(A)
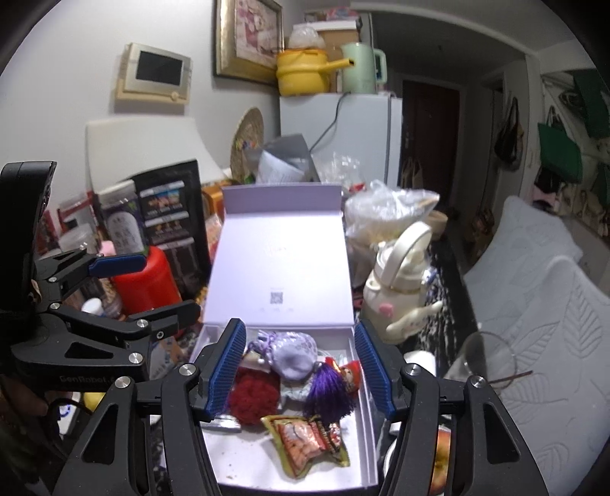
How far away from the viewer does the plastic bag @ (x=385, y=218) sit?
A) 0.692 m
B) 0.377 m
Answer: B
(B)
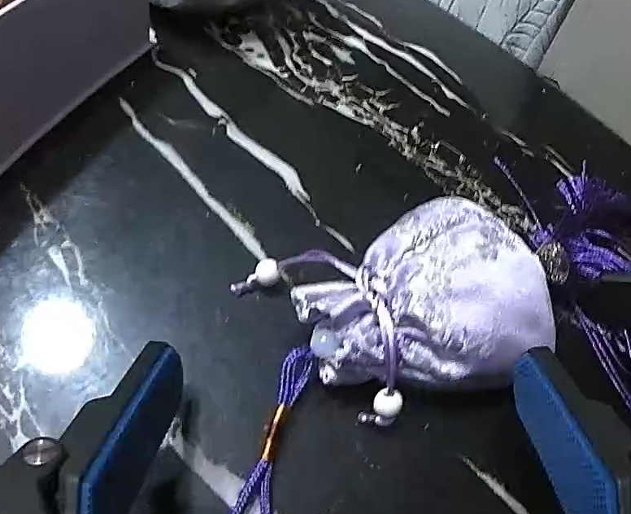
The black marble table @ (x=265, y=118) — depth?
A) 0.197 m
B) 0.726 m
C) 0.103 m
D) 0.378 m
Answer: A
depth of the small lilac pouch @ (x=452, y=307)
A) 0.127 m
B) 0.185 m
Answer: A
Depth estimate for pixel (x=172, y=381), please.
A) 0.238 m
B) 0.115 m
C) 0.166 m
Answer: B
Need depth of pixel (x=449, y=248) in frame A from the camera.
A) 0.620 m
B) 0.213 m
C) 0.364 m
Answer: A
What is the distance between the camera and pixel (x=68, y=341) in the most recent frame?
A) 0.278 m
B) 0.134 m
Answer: B
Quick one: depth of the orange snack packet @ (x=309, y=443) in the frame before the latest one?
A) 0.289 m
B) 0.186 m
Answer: B
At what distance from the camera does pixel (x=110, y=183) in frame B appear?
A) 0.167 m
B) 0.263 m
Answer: A
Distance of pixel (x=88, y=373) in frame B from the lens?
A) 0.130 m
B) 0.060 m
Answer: A
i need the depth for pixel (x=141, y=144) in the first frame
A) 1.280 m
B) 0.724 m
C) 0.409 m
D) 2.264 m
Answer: C
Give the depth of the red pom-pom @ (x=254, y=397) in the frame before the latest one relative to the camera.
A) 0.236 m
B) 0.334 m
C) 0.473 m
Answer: A
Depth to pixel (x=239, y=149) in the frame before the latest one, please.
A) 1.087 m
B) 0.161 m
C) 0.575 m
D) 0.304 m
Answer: C
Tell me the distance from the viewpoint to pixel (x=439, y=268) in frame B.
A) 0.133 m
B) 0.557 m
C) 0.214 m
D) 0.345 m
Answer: A
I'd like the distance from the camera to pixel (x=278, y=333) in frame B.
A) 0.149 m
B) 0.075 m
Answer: A
